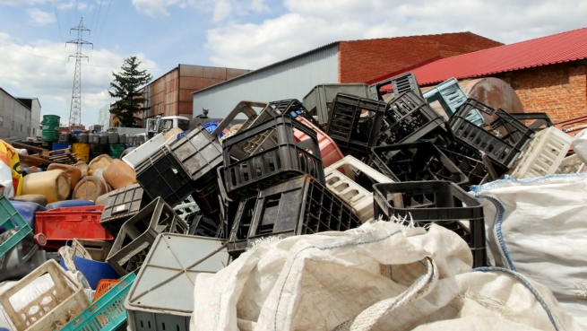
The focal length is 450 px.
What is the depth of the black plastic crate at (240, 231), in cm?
275.0
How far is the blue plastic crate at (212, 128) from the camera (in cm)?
696.9
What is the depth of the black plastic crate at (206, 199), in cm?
380.5
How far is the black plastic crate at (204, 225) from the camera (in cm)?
389.6
